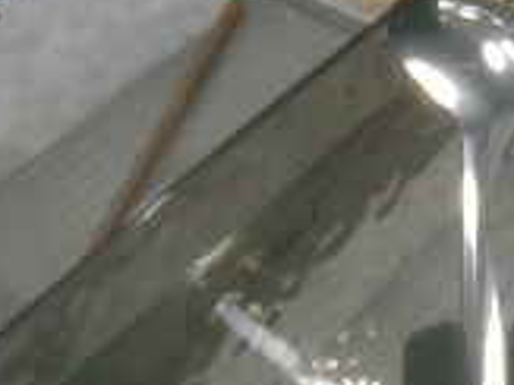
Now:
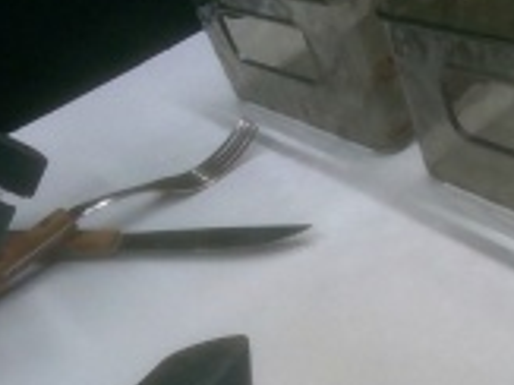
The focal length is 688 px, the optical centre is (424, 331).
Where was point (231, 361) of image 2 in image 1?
on the gripper
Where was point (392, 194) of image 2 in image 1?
out of view
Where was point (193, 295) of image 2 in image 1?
out of view
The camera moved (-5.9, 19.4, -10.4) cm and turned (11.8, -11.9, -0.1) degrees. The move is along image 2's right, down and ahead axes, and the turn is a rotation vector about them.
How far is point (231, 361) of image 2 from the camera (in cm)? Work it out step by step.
In image 1: it moves with the camera, so can't triangulate
Depth ≈ 8.9 cm
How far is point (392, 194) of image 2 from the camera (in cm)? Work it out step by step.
In image 1: out of view, so can't triangulate
Depth ≈ 31.3 cm
